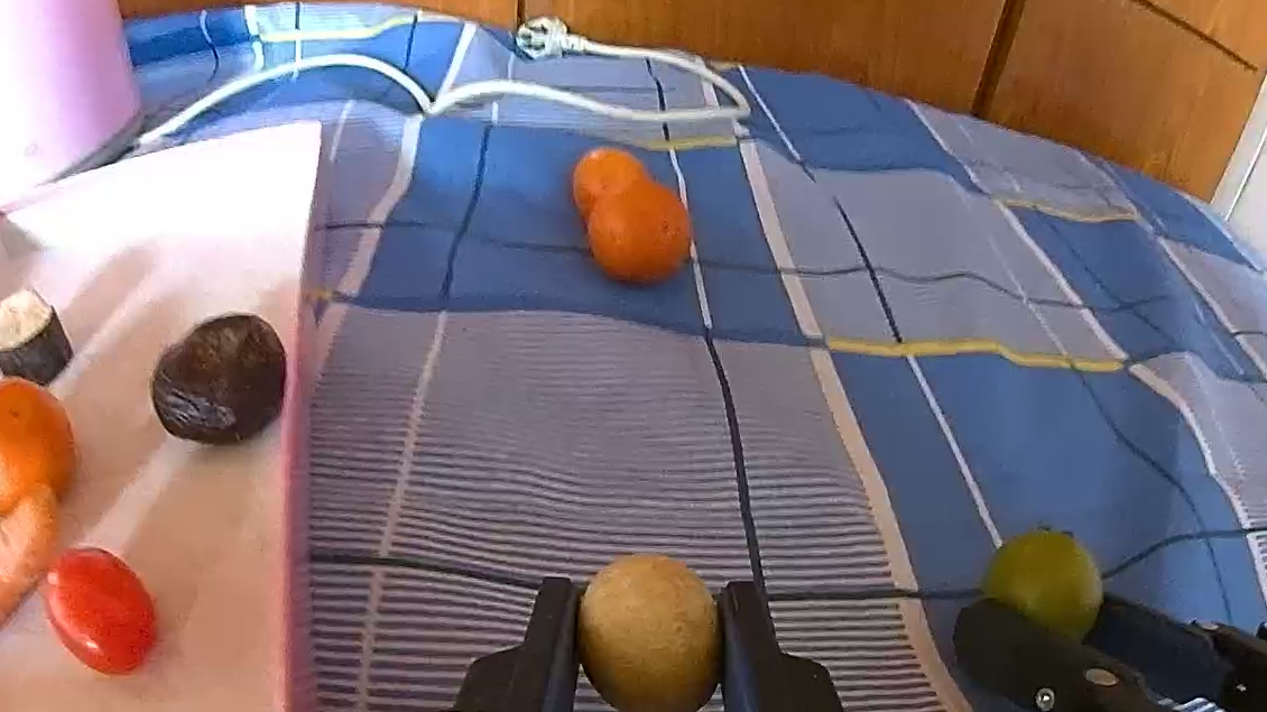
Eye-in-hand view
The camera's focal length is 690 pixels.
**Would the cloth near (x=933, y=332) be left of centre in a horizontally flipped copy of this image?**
Yes.

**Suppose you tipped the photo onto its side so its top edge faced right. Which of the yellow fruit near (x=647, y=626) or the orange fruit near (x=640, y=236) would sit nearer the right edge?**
The orange fruit.

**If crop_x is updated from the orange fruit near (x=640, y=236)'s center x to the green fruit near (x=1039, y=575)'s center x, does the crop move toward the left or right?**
Right.

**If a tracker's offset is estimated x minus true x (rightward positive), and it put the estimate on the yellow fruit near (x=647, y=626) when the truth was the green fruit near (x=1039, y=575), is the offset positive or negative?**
Negative.

